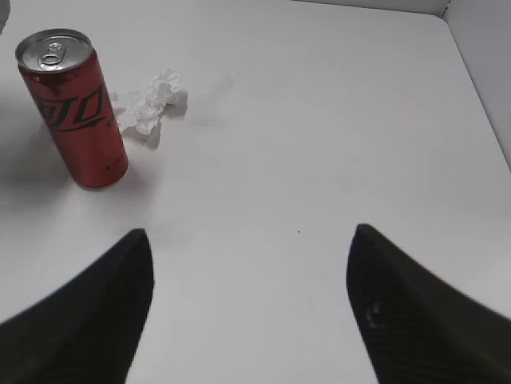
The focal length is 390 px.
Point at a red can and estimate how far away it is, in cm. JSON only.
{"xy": [73, 108], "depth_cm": 30.3}
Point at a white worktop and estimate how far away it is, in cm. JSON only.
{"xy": [319, 144], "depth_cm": 44.1}
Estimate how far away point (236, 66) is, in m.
0.525
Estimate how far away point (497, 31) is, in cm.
50.0
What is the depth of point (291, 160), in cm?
42.2
